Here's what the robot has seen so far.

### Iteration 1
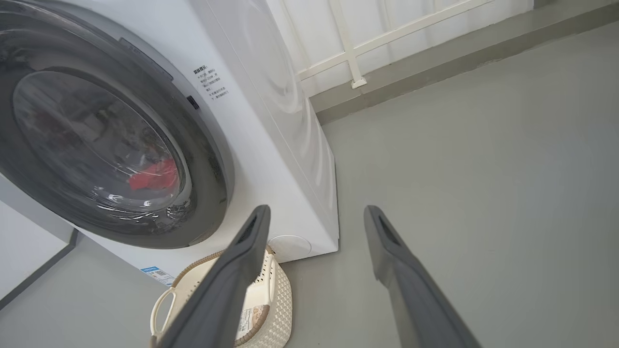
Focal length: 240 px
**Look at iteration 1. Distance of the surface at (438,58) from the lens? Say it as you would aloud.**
One hundred centimetres


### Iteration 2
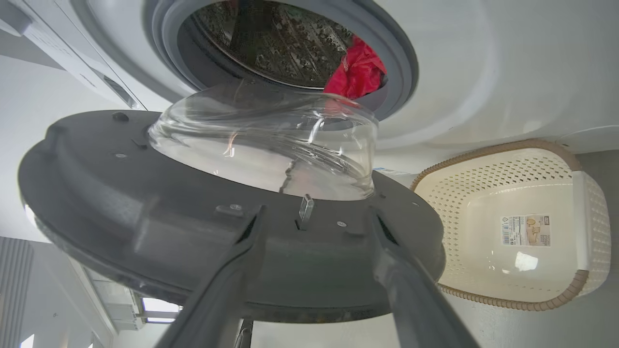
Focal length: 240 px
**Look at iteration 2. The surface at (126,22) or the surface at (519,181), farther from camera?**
The surface at (519,181)

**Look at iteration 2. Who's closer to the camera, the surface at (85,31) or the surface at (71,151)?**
The surface at (71,151)


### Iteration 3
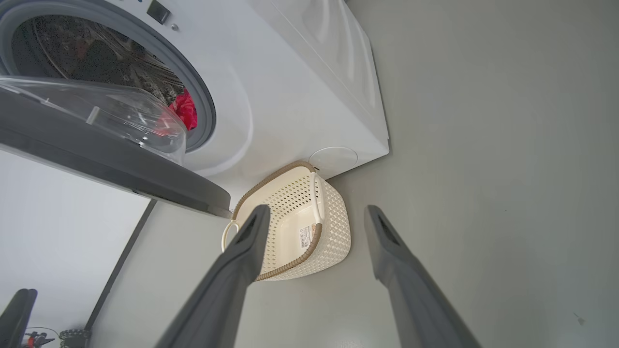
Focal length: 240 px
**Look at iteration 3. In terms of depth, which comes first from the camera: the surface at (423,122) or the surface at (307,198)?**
The surface at (423,122)

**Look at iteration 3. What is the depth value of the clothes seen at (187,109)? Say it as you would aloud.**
Fifty centimetres


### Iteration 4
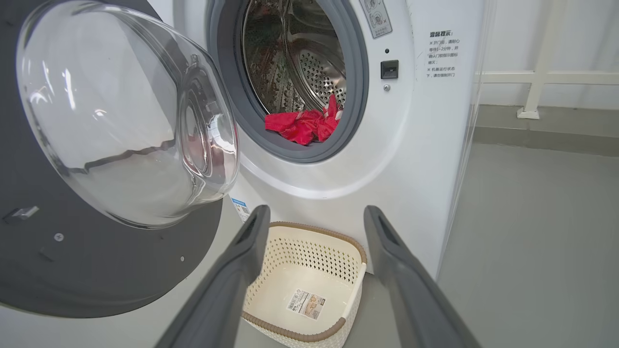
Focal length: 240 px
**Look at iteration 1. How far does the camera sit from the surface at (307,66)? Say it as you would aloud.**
One hundred twelve centimetres

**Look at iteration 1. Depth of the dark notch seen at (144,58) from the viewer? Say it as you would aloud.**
Thirty centimetres

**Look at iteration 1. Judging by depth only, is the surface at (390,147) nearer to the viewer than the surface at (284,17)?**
Yes

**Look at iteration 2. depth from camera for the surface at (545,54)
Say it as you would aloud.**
Seventeen centimetres

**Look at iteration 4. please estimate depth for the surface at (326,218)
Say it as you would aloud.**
Fifty-one centimetres

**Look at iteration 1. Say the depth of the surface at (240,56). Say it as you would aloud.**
Thirty-six centimetres

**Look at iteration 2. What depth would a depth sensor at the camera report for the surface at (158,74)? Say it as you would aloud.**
Thirty-three centimetres

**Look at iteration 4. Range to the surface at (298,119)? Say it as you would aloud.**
Fifty-three centimetres

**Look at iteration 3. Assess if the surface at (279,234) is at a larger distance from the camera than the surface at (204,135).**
Yes

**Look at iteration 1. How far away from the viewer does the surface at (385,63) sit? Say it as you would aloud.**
One hundred eighteen centimetres

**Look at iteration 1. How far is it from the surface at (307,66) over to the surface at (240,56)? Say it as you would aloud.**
Eighty-three centimetres

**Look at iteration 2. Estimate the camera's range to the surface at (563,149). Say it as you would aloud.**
Thirty centimetres

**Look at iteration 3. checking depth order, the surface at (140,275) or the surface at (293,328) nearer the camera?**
The surface at (293,328)

